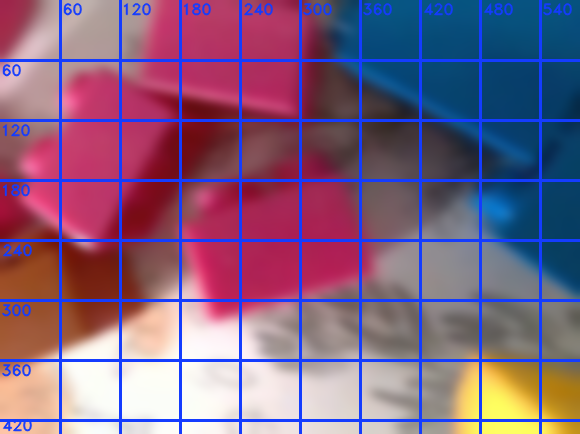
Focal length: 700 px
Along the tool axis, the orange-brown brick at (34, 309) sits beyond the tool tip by 4 cm.
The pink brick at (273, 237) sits 4 cm from the gripper's fingertips.
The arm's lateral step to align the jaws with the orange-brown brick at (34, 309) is 3 cm left.
